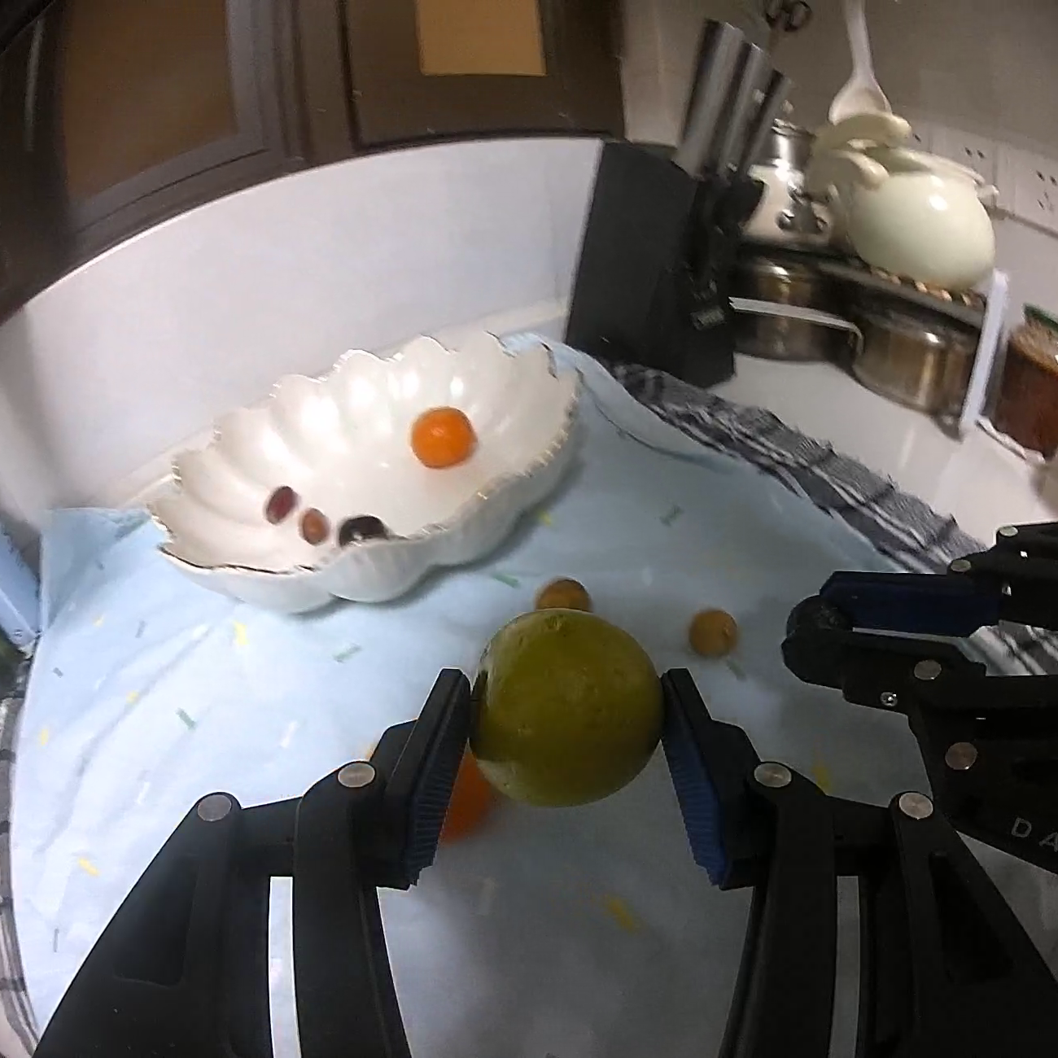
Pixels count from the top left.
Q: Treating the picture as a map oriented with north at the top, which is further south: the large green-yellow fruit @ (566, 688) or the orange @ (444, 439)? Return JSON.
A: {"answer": "the large green-yellow fruit"}
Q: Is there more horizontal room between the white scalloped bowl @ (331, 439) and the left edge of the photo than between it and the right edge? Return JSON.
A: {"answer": "no"}
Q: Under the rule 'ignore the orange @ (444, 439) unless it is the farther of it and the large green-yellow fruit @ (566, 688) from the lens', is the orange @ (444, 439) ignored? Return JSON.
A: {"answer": "no"}
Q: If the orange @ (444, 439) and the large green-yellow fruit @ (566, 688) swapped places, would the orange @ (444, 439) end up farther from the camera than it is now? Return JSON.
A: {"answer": "no"}
